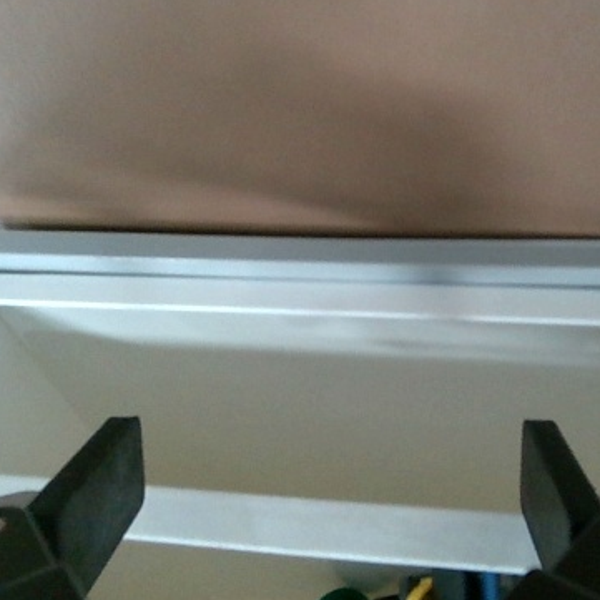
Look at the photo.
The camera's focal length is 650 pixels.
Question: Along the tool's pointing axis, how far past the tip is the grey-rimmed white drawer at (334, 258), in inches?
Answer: 1.4

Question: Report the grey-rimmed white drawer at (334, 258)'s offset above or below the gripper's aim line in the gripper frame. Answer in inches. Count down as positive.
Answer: -1.8

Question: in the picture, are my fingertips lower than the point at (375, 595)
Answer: no

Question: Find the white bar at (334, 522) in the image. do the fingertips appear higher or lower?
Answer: higher

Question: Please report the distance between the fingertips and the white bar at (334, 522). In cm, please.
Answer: 2.2

